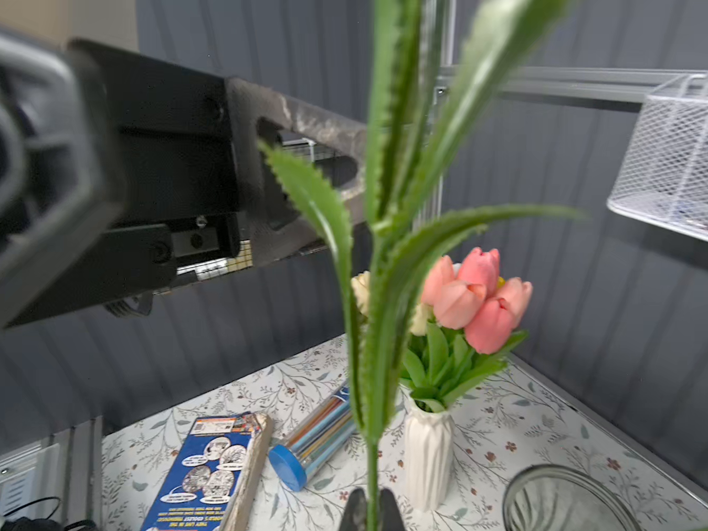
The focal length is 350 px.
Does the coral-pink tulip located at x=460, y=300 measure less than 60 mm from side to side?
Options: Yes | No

Yes

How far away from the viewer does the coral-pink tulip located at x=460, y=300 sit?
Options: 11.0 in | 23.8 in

11.0 in

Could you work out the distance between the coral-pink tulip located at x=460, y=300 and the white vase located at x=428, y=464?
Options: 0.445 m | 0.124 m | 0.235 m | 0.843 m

0.235 m

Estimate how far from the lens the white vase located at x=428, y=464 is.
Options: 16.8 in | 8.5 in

16.8 in

